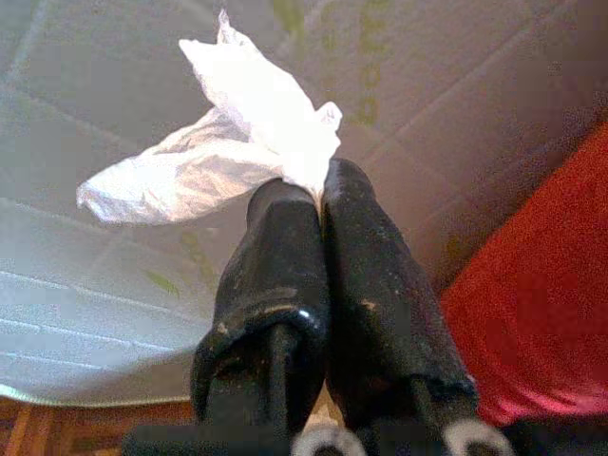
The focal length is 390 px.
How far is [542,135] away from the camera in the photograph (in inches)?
10.56

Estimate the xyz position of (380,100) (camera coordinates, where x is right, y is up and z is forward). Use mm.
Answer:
(48, 76, 233)

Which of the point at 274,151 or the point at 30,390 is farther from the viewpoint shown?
the point at 30,390

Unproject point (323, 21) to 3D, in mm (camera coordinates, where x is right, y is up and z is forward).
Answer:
(11, 103, 192)

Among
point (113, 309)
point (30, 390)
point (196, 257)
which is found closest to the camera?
point (196, 257)

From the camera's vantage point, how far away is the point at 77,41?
18.8cm

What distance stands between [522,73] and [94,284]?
38.9 centimetres

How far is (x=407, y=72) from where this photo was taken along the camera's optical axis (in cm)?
22.0

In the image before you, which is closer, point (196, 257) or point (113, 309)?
point (196, 257)

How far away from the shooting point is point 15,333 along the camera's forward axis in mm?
441

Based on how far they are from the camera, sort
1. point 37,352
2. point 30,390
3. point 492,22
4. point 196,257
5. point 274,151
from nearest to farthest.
1. point 274,151
2. point 492,22
3. point 196,257
4. point 37,352
5. point 30,390

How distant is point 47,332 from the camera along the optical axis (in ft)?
1.46

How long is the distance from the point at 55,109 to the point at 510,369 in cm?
35.8

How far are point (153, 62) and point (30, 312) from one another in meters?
0.34

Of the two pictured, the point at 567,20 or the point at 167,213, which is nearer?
the point at 167,213

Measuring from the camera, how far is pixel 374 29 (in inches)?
7.83

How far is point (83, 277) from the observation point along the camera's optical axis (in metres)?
0.36

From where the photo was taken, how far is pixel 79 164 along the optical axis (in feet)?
0.81

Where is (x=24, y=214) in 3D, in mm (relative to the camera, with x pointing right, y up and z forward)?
(-204, 9, 281)

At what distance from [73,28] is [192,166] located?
0.483 feet

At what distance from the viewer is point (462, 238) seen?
359 mm

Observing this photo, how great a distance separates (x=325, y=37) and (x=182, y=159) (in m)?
0.14

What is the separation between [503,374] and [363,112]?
0.23 meters
